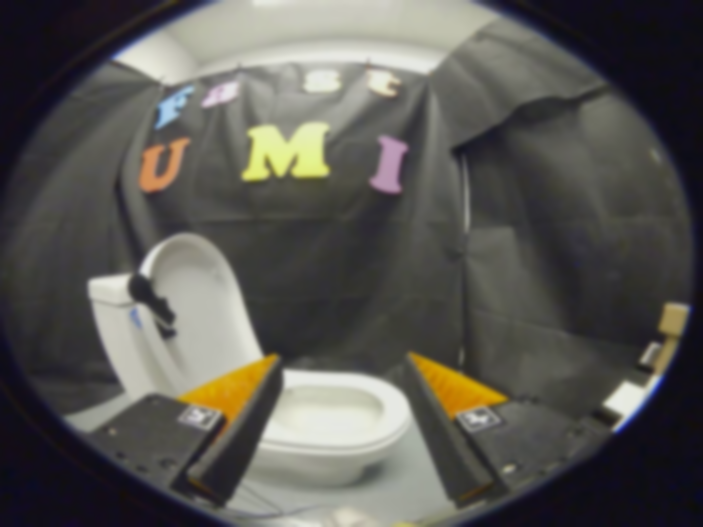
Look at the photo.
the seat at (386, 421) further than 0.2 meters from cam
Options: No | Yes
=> Yes
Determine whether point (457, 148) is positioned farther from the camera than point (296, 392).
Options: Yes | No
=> Yes
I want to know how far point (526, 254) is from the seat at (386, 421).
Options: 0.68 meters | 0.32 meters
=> 0.68 meters
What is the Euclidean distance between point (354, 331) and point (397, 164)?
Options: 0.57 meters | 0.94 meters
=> 0.94 meters
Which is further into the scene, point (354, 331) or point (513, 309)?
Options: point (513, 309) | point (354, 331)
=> point (354, 331)
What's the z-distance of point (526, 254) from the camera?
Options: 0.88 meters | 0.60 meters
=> 0.60 meters
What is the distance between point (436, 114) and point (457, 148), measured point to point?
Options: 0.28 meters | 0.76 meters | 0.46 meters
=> 0.28 meters
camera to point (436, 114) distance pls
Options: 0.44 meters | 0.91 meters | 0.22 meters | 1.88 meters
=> 0.91 meters
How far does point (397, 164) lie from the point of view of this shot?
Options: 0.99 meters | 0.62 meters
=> 0.99 meters
